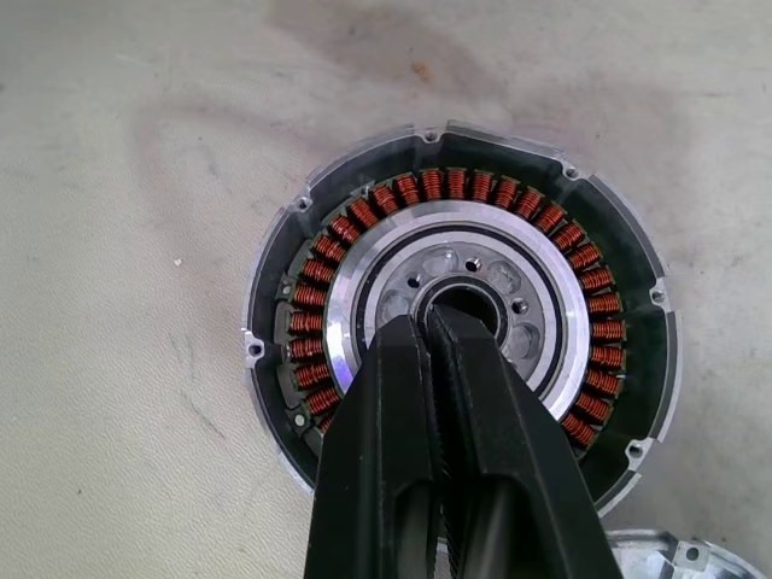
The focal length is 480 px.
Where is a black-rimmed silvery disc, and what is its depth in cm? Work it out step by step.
Pixel: (473, 220)
Edges: (248, 292), (678, 330)
Apparent size = √((678 − 248)² + (330 − 292)²) = 432 px
True size ≈ 9.8 cm
Depth = focal length × true size / apparent size = 480 × 9.8 / 432 = 10.9 cm
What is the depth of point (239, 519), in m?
0.123
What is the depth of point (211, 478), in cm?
12.6
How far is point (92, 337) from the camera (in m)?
0.134
